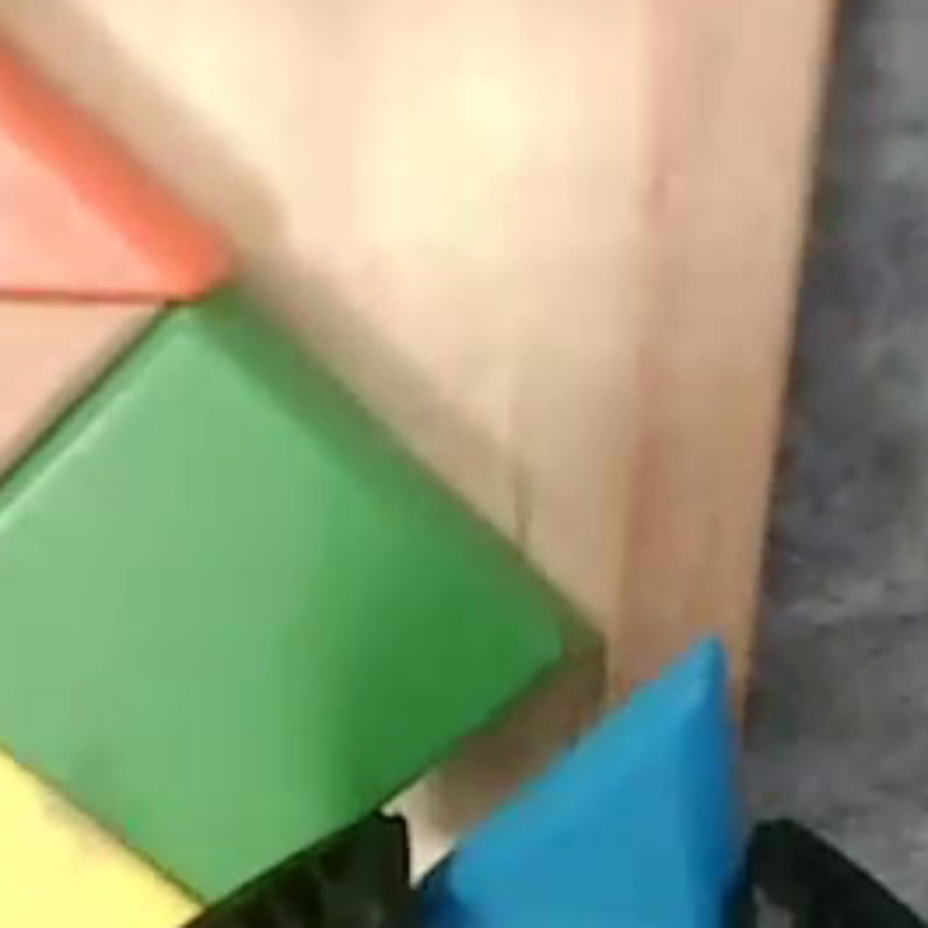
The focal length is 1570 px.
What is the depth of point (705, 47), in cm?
9.5
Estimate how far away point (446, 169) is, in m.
0.105
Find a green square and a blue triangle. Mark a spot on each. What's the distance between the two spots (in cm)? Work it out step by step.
Green square: pixel (222, 607), depth ≈ 11.1 cm
Blue triangle: pixel (607, 838), depth ≈ 11.1 cm
Offset across the image ≈ 3.2 cm
Depth offset = 11.1 - 11.1 = 0.0 cm
Distance = sqrt(offset across the image^2 + depth offset^2) = sqrt(3.2^2 + 0.0^2) = 3.2 cm
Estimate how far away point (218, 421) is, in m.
0.104
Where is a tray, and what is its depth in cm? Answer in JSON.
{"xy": [747, 239], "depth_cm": 10.1}
